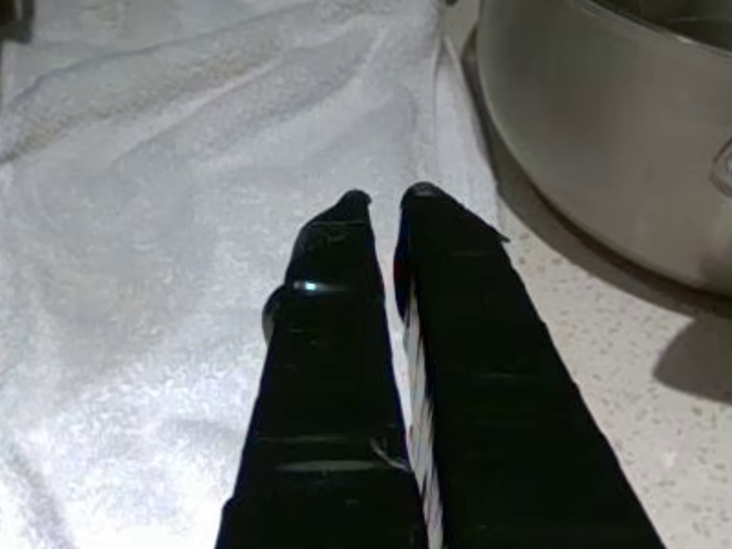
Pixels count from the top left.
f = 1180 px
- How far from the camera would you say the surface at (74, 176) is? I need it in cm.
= 40.5
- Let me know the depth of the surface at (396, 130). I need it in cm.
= 42.9
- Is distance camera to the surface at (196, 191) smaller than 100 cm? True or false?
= True.
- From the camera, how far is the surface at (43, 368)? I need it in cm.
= 35.0
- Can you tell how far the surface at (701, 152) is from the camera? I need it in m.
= 0.332
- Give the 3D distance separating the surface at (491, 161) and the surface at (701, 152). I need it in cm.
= 10.1
